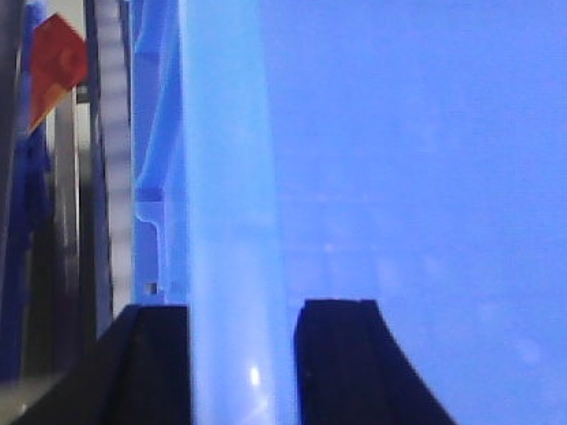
further back: the surface at <361, 115> or the surface at <293, 412>:
the surface at <361, 115>
d(the surface at <361, 115>, the surface at <293, 412>):
0.228 m
closer to camera (the surface at <211, 401> vs the surface at <142, 200>):
the surface at <211, 401>
